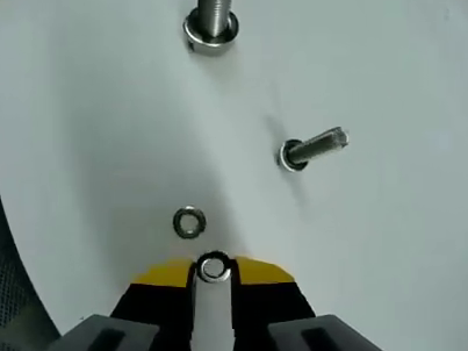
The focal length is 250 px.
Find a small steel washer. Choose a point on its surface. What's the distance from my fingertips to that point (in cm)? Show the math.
Where the fingertips would meet: pixel (223, 253), depth ≈ 12.8 cm
Small steel washer: pixel (189, 210), depth ≈ 14.1 cm
Forward = object depth − fingertip depth = 14.1 − 12.8 = 1.3 cm
Right of the fingertips ≈ -1.9 cm
Down from the fingertips ≈ -2.1 cm
Straight-line distance = √(forward² + right² + down²) = √(1.3² + (-1.9)² + (-2.1)²) = 3.1 cm
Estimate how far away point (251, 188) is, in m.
0.14
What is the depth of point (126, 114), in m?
0.15
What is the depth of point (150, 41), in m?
0.16
